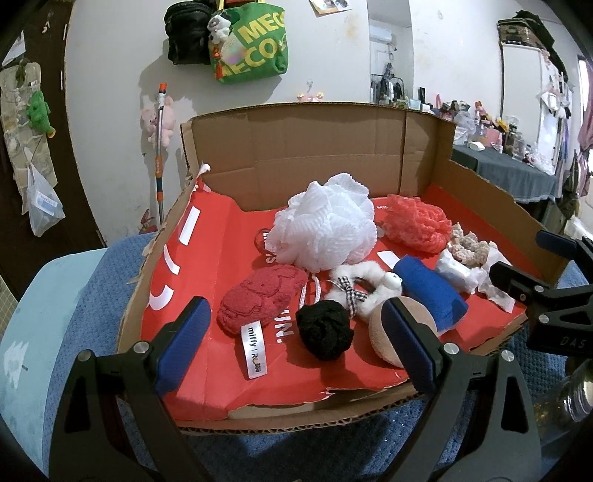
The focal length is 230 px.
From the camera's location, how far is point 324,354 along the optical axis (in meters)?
0.120

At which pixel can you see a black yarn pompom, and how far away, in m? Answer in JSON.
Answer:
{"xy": [325, 328], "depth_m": 0.123}

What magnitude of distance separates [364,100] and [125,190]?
4.673 ft

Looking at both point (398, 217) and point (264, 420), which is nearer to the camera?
point (264, 420)

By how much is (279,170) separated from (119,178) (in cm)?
123.2

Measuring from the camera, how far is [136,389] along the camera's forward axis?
43mm

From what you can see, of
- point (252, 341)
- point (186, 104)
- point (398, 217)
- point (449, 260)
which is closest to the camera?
point (252, 341)

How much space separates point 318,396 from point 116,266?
262 millimetres

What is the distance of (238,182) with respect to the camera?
0.281m

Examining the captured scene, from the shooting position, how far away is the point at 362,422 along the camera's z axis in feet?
0.321

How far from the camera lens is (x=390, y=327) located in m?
0.096

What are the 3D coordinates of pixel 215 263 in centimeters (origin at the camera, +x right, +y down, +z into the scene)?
(-7.0, 2.4, 19.3)

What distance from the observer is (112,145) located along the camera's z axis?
88.3 centimetres

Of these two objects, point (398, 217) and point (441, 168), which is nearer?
point (398, 217)

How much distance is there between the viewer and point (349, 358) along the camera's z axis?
0.434 feet

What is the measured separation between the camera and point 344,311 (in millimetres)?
135

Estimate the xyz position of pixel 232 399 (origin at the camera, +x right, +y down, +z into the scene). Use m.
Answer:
(-0.037, 0.097, 0.107)

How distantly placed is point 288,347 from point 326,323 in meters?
0.038
